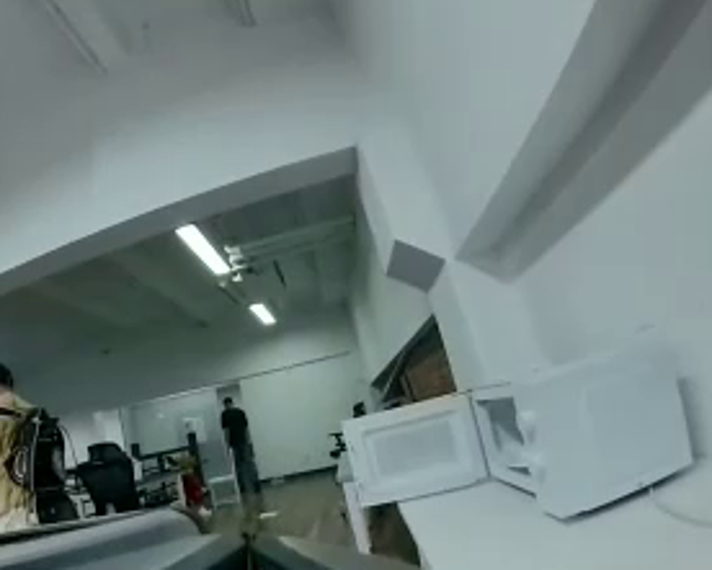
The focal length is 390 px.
Looking through the camera, the spot at pixel <326, 364> is about 5.0 meters away.
In camera coordinates, the spot at pixel <47, 94> has a depth of 2.0 meters.
The depth of the spot at pixel <225, 259> minus the depth of the spot at pixel <297, 58> comes out to 2.0 meters.
The depth gap between the spot at pixel <68, 189> and the farther spot at pixel <261, 277> is 3.1 meters.
Looking through the camera, the spot at pixel <305, 393> is about 4.9 meters away.
